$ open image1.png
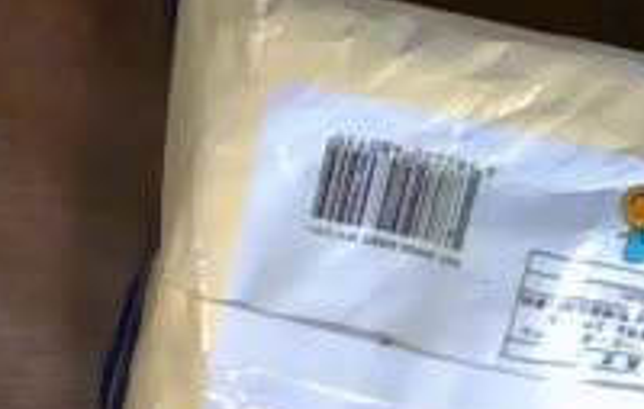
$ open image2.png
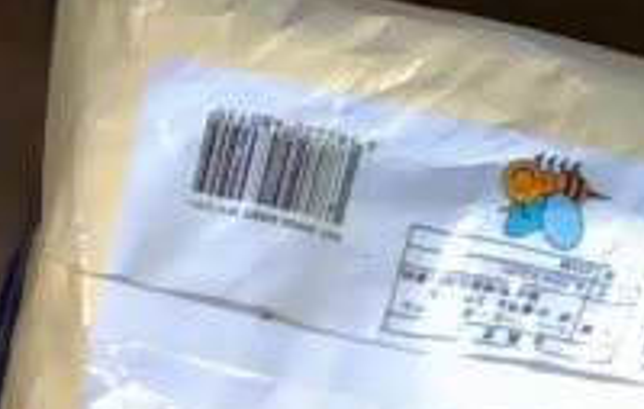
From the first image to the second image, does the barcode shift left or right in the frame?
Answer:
Left.
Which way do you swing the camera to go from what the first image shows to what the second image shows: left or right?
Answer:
Right.
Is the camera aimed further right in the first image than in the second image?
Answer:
No.
